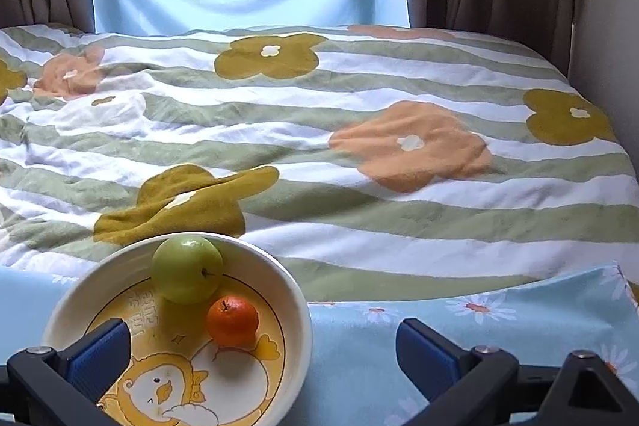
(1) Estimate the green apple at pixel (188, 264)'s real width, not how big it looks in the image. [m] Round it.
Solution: Somewhere near 0.06 m.
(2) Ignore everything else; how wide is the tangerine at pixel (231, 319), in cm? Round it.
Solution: About 4 cm.
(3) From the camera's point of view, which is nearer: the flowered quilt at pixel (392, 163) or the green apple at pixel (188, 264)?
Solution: Pretty sure it's the green apple.
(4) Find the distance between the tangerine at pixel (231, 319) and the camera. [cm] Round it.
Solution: Roughly 31 cm from the viewpoint.
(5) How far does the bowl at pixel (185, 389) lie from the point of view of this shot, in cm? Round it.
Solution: Maybe 30 cm.
